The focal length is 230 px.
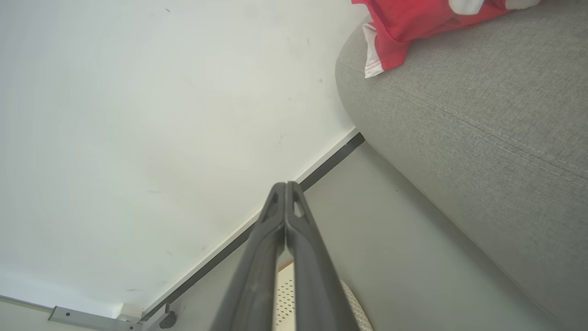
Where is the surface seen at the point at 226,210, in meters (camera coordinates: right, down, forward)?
(-0.229, 0.091, 0.754)

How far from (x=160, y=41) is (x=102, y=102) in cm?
19.9

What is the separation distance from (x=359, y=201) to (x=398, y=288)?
0.778 ft

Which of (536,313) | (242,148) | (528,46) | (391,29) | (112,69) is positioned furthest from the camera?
(242,148)

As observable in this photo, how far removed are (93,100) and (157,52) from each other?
189 millimetres

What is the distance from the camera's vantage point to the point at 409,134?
284 mm

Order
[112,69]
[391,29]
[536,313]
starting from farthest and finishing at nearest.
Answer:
[112,69]
[536,313]
[391,29]

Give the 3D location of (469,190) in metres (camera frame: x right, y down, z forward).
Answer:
(0.170, 0.007, 0.219)

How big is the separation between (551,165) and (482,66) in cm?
10.5

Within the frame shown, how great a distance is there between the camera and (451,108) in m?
0.219

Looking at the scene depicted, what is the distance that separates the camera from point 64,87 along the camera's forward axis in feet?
1.546

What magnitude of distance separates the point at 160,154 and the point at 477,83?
26.12 inches

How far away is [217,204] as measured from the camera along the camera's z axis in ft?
2.405

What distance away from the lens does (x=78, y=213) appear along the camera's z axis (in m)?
0.640

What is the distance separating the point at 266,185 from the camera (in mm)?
733

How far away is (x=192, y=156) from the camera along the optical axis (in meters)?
0.626

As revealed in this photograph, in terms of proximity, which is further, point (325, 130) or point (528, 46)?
point (325, 130)

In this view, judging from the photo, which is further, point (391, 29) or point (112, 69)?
point (112, 69)

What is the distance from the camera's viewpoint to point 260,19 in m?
0.489

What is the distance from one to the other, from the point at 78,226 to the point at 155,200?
0.252 m

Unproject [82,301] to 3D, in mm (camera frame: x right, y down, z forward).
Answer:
(-814, 455, 824)

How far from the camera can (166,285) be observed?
0.889 metres

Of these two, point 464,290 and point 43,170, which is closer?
point 464,290
